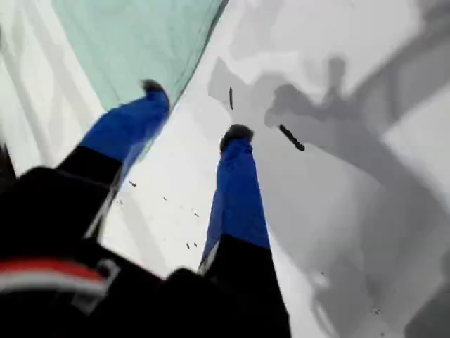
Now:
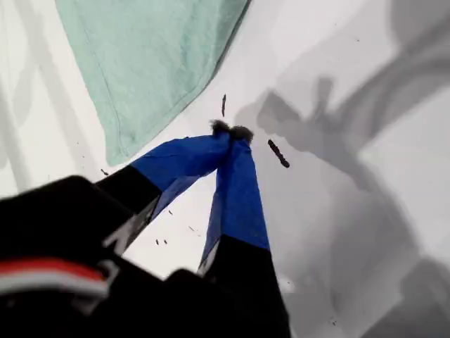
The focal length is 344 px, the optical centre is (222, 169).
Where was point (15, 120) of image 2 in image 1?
[52, 148]
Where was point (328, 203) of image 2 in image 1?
[349, 183]
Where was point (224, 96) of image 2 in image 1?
[230, 89]
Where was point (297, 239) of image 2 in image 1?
[323, 226]
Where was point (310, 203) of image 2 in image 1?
[331, 185]
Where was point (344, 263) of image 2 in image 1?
[375, 245]
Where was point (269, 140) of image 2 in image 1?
[281, 125]
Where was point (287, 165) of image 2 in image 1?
[303, 149]
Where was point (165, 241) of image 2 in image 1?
[195, 246]
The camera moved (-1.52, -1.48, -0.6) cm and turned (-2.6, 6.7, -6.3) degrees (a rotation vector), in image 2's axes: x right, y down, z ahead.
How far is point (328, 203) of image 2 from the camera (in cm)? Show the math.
In image 1: (349, 183)
Lens distortion: small
With the camera's turn undone = (349, 183) rotated by (2.6, -6.7, 6.3) degrees = (304, 178)
Disparity in y = 178 - 203 = -25 px
Pixels from centre = 178 - 169 = 9 px
Depth = (focal length * move down - pixels from centre * move ahead) / disparity = (344 * (-1.48) - 9 * (-0.6)) / (-25) = (-509.12 - (-5.4)) / (-25) = -503.72 / (-25) = 20.1 cm
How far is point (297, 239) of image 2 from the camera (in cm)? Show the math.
In image 1: (323, 226)
Lens distortion: small
With the camera's turn undone = (323, 226) rotated by (2.6, -6.7, 6.3) degrees = (274, 217)
Disparity in x = 274 - 297 = -23 px
Pixels from centre = 274 - 222 = 52 px
Depth = (focal length * move right - pixels from centre * move ahead) / disparity = (344 * (-1.52) - 52 * (-0.6)) / (-23) = (-522.88 - (-31.2)) / (-23) = -491.68 / (-23) = 21.4 cm
